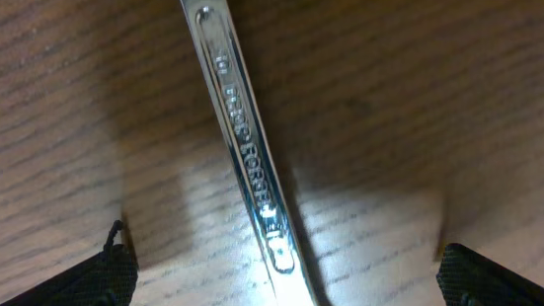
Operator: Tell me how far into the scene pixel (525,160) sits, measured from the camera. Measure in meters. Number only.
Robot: 0.085
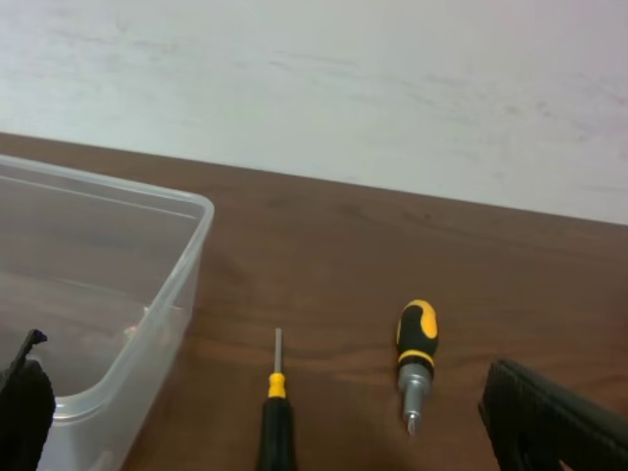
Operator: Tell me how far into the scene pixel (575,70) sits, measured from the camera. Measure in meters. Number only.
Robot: 0.568
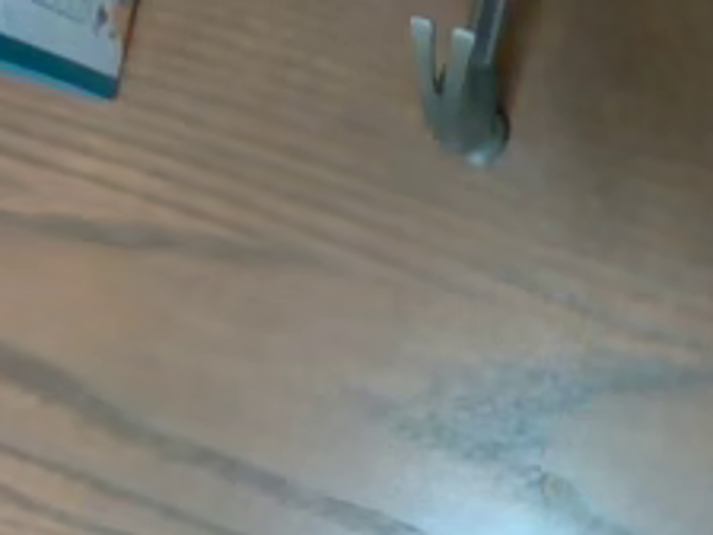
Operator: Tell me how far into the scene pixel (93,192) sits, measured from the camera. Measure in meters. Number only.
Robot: 0.339
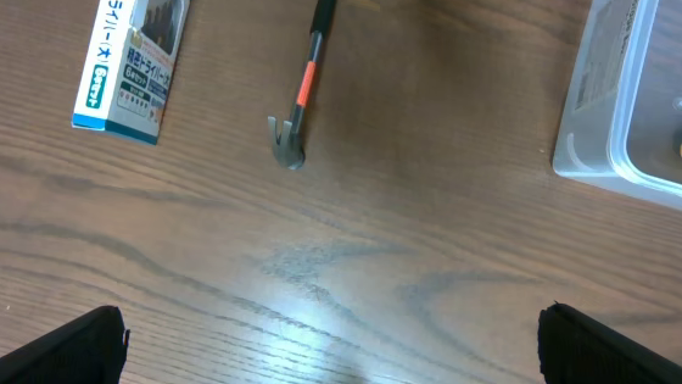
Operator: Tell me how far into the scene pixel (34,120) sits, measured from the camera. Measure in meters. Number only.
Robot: 0.322
